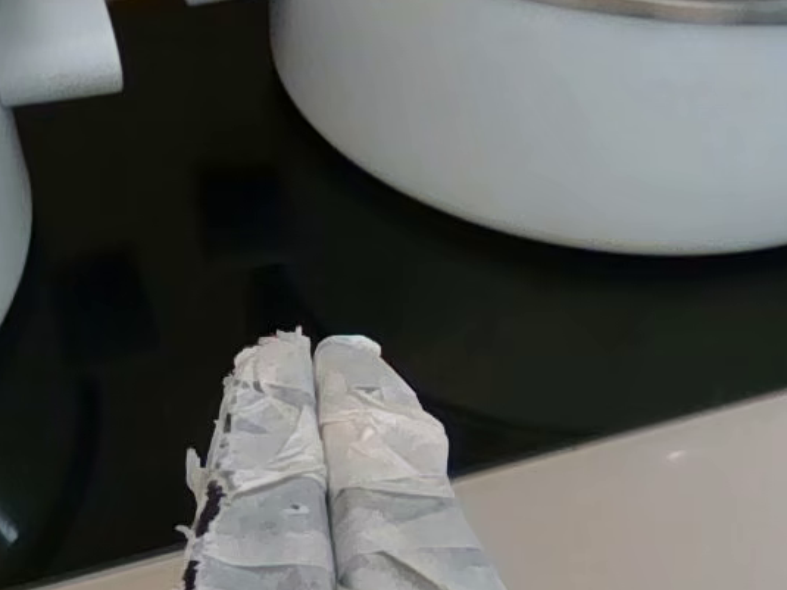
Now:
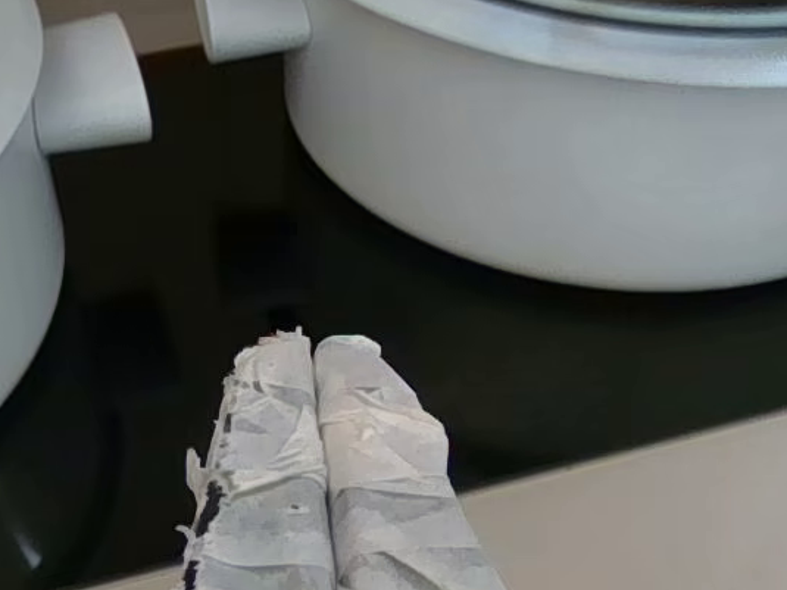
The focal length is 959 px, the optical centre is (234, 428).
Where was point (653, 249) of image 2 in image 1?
[665, 208]
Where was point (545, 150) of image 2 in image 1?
[550, 101]
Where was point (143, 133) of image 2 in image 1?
[113, 83]
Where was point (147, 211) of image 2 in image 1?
[124, 169]
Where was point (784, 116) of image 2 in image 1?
out of view
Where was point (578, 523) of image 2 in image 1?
[583, 504]
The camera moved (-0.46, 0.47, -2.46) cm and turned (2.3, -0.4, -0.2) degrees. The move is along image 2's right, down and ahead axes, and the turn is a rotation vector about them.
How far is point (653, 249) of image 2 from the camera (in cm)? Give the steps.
Same point in image 1: (665, 208)
Lens distortion: small
Without the rotation = (665, 208) rotated by (-2.3, 0.4, 0.2) degrees = (670, 249)
Parallax in x = 670 - 653 = 17 px
Pixels from centre = 670 - 234 = 436 px
Depth = (focal length * move right - pixels from centre * move ahead) / parallax = (959 * (-0.46) - 436 * (-2.46)) / 17 = (-441.14 - (-1072.56)) / 17 = 631.42 / 17 = 37.1 cm
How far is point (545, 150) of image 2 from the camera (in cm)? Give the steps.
Same point in image 1: (550, 101)
Lens distortion: small
Without the rotation = (550, 101) rotated by (-2.3, 0.4, 0.2) degrees = (554, 144)
Parallax in x = 554 - 545 = 9 px, too small to triangulate
Depth by eye ~ 36.3 cm
